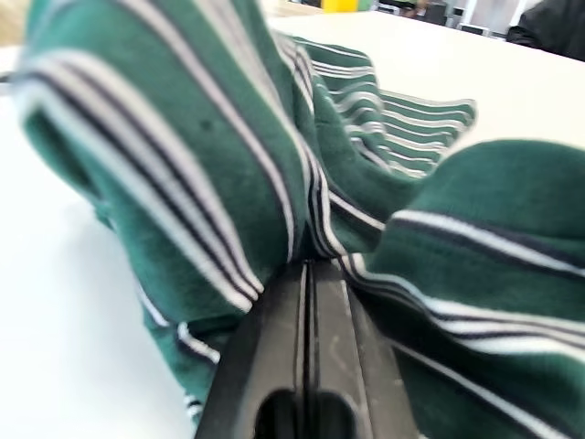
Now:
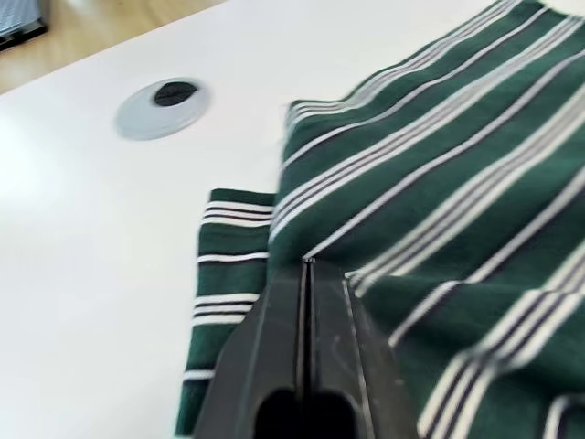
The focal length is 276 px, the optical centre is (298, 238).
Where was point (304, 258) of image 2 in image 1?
moved
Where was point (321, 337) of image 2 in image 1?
on the gripper
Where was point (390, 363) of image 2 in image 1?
on the gripper
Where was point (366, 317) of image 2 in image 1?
on the gripper
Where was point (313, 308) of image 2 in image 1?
on the gripper
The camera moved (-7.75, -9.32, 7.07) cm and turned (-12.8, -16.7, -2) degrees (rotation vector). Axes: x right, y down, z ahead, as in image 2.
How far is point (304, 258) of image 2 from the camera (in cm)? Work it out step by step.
In image 1: it moved, so can't triangulate
Depth by eye ≈ 8.9 cm
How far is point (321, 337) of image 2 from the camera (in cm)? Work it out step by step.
In image 1: it moves with the camera, so can't triangulate
Depth by eye ≈ 5.7 cm
